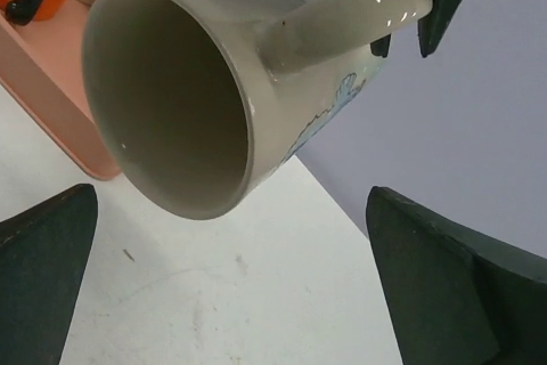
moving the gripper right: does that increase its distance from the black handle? Yes.
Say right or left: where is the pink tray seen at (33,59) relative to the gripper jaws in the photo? Left.
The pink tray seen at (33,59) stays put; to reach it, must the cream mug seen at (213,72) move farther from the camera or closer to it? Farther.
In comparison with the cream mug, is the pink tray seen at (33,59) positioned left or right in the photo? Left.
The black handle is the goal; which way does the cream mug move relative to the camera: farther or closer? Farther.
